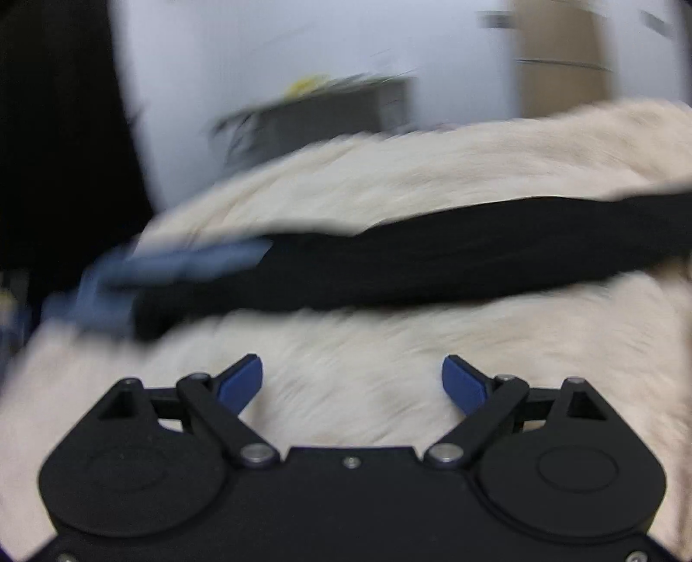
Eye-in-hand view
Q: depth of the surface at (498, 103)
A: 119.8 centimeters, roughly.
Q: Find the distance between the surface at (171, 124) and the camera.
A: That's 153.2 centimeters.
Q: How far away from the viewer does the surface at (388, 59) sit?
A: Its depth is about 122.9 centimeters.
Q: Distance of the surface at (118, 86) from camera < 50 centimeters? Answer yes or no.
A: No.
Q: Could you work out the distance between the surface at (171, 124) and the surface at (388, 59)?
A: About 129.4 centimeters.
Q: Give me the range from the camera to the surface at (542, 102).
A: Roughly 85.1 centimeters.
